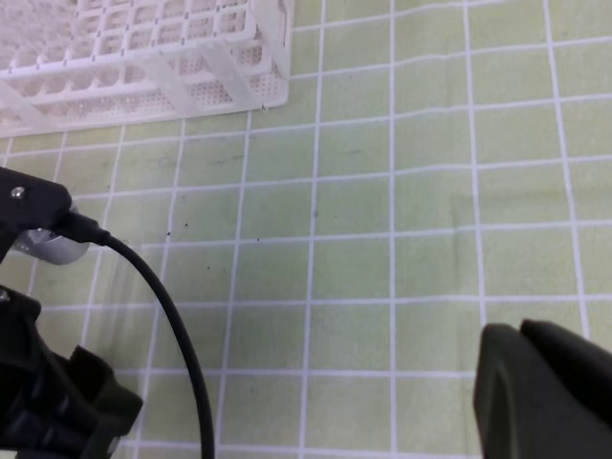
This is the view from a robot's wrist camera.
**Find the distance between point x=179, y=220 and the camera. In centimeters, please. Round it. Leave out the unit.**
38

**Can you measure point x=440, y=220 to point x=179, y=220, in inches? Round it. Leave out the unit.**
6

